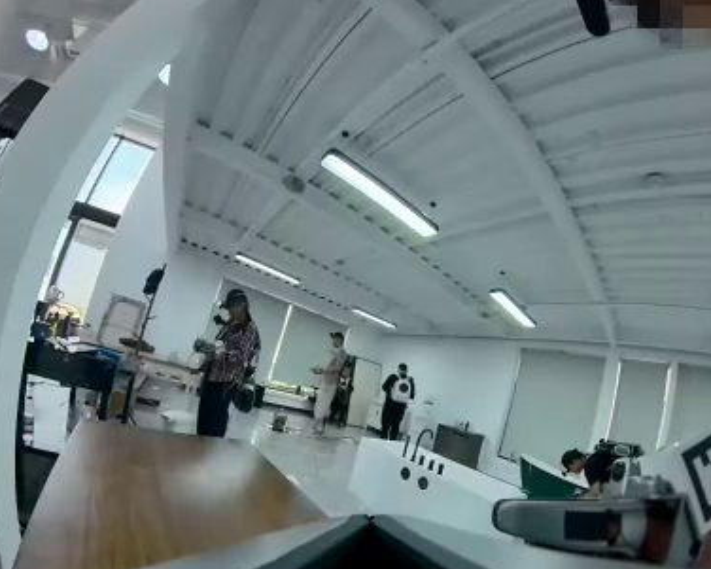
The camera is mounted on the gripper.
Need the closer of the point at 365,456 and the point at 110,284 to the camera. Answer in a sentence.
The nearer to the camera, of the point at 365,456 and the point at 110,284, is the point at 365,456.
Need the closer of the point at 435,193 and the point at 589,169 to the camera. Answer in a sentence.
The nearer to the camera, of the point at 435,193 and the point at 589,169, is the point at 589,169.
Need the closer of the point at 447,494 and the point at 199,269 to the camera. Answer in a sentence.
The nearer to the camera, of the point at 447,494 and the point at 199,269, is the point at 447,494.
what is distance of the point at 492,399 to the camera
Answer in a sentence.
The estimated depth of the point at 492,399 from the camera is 4.01 m.
